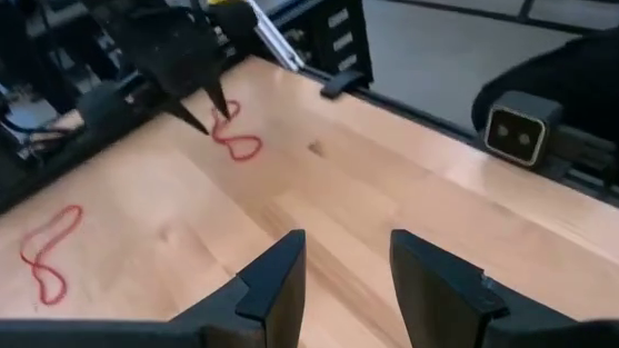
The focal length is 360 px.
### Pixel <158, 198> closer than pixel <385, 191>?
no

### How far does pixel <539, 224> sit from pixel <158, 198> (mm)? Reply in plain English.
Looks like 360 millimetres.

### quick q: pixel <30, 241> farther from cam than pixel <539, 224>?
yes

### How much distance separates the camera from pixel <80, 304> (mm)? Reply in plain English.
About 321 millimetres.

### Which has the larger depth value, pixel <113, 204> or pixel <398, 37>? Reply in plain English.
Pixel <398, 37>, it's more distant.

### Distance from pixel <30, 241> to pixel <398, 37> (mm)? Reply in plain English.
About 2119 millimetres, straight-line.

